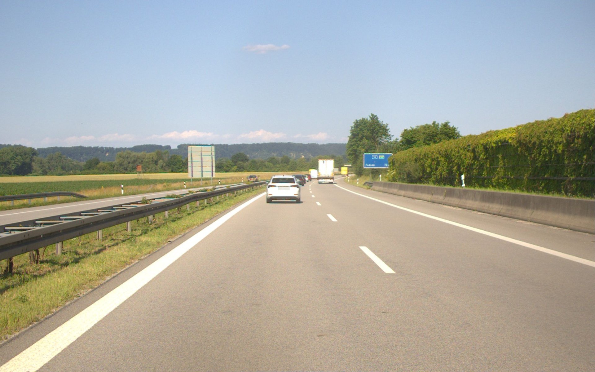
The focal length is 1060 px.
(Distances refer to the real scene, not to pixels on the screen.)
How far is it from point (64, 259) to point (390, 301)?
271 inches

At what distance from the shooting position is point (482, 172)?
187 feet

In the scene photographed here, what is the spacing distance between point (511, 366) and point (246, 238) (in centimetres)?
1650

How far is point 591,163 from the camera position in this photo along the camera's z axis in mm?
35623

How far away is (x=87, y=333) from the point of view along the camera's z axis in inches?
409

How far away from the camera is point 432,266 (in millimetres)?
17707

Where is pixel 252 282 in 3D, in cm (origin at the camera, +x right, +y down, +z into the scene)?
(-61, 142, 1507)

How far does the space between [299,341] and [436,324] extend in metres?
1.88

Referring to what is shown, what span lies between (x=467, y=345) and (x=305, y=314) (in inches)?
103

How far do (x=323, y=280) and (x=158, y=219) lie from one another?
53.5 feet

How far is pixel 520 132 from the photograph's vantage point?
45.6 m

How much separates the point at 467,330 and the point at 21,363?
4351mm

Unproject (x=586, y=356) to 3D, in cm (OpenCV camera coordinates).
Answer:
(249, 148, 910)

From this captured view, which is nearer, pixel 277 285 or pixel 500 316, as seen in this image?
pixel 500 316

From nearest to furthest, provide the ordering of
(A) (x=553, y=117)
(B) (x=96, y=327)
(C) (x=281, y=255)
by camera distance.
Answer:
(B) (x=96, y=327) < (C) (x=281, y=255) < (A) (x=553, y=117)

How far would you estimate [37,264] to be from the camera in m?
16.6

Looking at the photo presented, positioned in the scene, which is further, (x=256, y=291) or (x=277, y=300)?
(x=256, y=291)

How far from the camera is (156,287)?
14.4m

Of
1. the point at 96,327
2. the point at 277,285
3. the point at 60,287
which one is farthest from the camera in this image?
the point at 277,285

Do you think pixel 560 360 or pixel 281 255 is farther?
pixel 281 255

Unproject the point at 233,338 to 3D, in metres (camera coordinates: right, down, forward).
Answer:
(-0.59, 1.48, 10.12)

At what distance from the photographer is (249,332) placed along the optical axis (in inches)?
411

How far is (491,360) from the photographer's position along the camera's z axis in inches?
352
